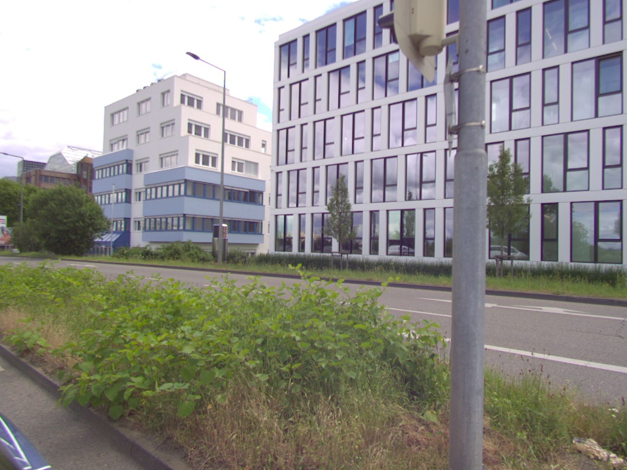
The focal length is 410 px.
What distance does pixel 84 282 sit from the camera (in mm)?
8495

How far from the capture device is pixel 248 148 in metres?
54.7

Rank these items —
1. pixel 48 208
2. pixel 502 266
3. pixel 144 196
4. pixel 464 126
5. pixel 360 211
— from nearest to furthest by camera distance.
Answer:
pixel 464 126
pixel 502 266
pixel 360 211
pixel 48 208
pixel 144 196

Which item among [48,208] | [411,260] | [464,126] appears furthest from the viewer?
[48,208]

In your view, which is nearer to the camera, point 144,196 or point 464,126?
point 464,126

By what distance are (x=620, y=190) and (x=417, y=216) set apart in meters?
10.6

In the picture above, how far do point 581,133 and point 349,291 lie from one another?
16.2 metres

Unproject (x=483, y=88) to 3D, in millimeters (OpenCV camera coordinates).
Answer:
(812, -677, 1898)

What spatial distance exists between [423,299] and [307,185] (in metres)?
22.5

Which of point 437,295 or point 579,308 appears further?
point 437,295

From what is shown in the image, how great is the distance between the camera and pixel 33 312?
21.9 feet

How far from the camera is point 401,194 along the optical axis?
86.2 ft

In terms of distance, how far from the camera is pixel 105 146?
59.7 metres

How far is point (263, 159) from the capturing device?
53874mm

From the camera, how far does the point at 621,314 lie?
7861 mm

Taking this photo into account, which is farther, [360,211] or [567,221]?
[360,211]

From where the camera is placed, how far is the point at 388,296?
10.8m

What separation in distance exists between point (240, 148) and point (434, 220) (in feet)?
115

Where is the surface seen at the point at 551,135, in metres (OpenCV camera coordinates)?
(12.44, -5.07, 20.67)

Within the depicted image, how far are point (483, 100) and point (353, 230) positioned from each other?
2234 cm

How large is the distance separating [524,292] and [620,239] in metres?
12.5

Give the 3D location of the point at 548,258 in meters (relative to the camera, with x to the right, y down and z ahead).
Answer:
(12.30, 1.17, 20.73)

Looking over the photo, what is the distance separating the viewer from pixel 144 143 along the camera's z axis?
52710mm
